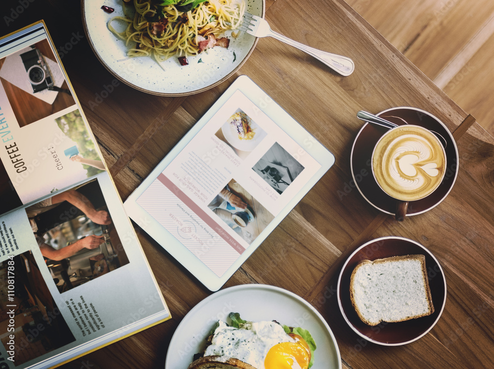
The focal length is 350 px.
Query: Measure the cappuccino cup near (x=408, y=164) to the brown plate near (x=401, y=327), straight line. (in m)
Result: 0.225 m
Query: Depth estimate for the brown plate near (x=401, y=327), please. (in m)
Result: 0.485 m
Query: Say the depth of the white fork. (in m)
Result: 0.470 m
